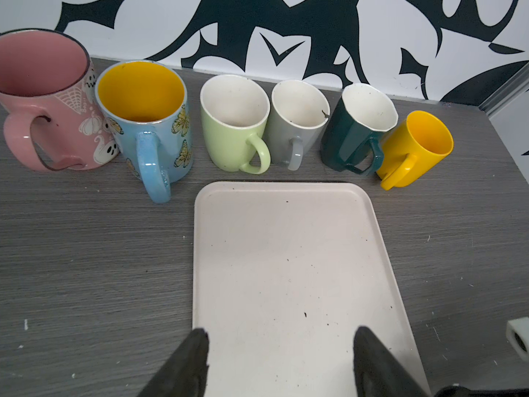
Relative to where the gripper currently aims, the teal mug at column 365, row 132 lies 120 millimetres right and 19 millimetres up.
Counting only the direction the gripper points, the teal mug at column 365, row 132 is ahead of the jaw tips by 267 millimetres.
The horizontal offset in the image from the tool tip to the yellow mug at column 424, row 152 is 213 millimetres right.
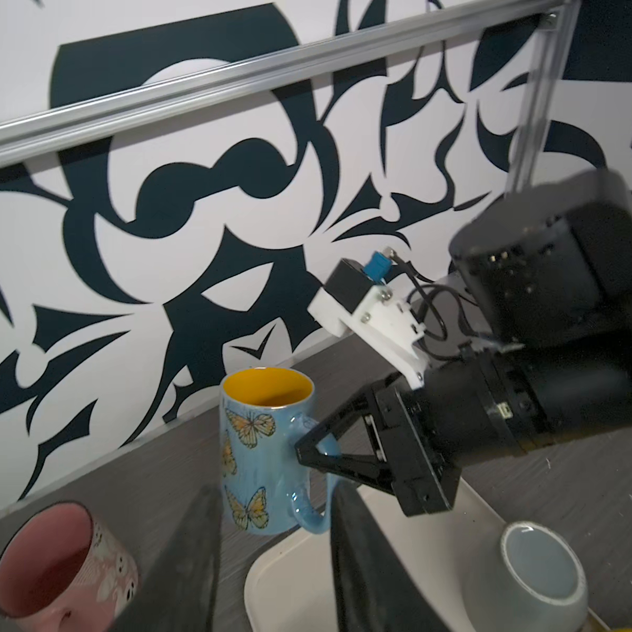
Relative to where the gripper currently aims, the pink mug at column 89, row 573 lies 159 millimetres left and 251 millimetres down.
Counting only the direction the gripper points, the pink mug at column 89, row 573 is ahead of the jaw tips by 118 millimetres.
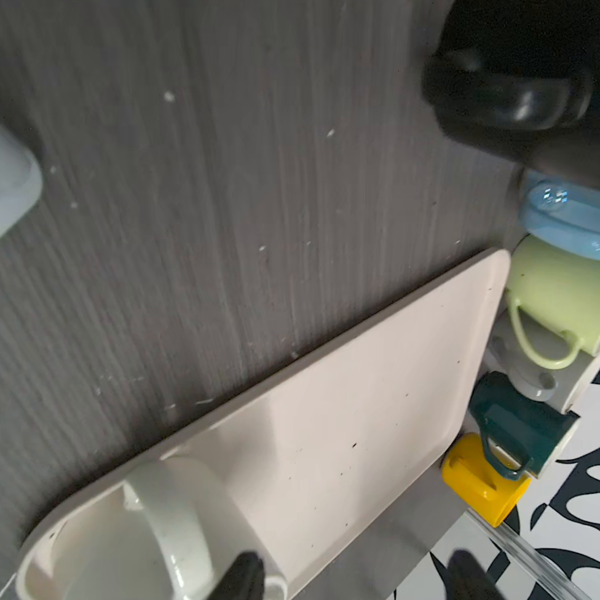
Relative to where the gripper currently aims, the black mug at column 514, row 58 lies 75 millimetres right and 110 millimetres up.
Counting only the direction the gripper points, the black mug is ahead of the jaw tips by 155 millimetres.
